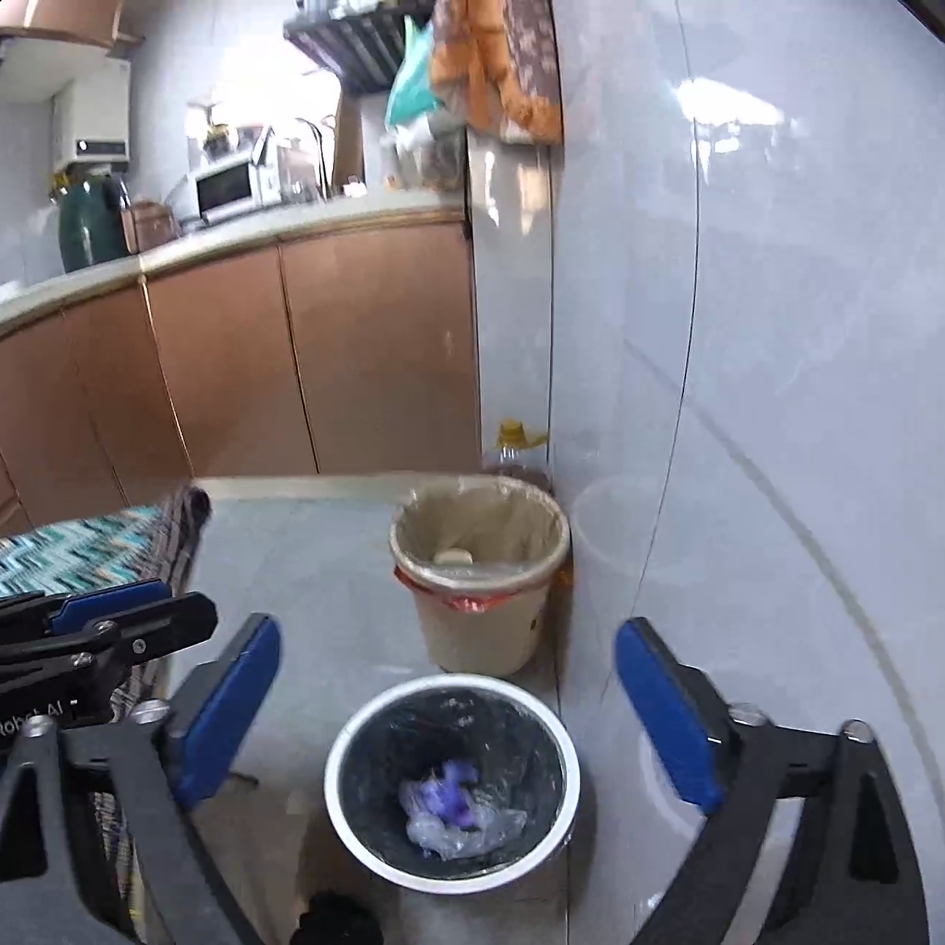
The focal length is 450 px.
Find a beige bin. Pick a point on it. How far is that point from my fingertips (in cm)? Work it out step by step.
Where the fingertips would meet: at (452, 618), depth ≈ 12.9 cm
Beige bin: at (480, 546), depth ≈ 83.9 cm
Ahead = object depth - fingertip depth = 83.9 - 12.9 = 71.0 cm
Right of the fingertips ≈ 5.8 cm
Down from the fingertips ≈ 6.1 cm
Distance = sqrt(ahead^2 + right^2 + down^2) = sqrt(71.0^2 + 5.8^2 + 6.1^2) = 71.5 cm
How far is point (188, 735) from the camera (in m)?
0.06
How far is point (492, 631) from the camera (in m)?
0.66
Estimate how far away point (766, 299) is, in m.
0.14
